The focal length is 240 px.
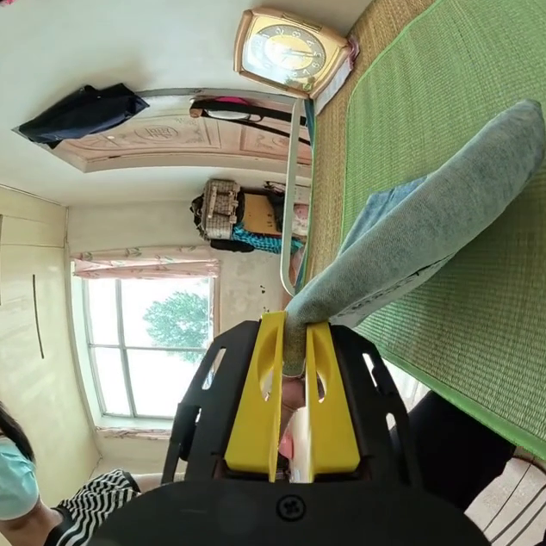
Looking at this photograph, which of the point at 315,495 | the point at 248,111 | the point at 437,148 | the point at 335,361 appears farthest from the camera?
the point at 248,111

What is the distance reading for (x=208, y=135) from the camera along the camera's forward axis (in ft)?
4.13

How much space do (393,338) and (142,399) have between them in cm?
335.4

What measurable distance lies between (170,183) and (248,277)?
3.778ft

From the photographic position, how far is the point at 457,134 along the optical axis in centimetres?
21.8

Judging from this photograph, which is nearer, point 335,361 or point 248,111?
point 335,361

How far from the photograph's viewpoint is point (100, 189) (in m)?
1.86

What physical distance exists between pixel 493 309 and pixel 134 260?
2586mm

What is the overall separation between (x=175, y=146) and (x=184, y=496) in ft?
5.62

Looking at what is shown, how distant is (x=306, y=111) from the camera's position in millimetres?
760

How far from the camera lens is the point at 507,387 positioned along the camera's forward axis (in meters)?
0.13

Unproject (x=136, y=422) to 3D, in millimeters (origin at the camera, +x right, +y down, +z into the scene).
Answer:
(-1890, 1870, 2555)

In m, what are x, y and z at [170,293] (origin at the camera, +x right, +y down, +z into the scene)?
(-1.107, 0.186, 2.522)

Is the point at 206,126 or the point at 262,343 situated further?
the point at 206,126

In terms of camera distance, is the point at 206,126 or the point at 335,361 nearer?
the point at 335,361

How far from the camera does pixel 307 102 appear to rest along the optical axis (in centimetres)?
76.5

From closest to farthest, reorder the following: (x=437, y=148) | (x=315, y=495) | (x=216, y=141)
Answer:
(x=315, y=495), (x=437, y=148), (x=216, y=141)

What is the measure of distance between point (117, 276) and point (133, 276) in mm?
200

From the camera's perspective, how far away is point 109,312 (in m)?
2.53

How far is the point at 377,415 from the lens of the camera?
61mm

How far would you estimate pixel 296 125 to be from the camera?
29.67 inches

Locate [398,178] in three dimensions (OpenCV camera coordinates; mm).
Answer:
(187, -153, 336)

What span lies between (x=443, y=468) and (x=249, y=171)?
176.6 cm
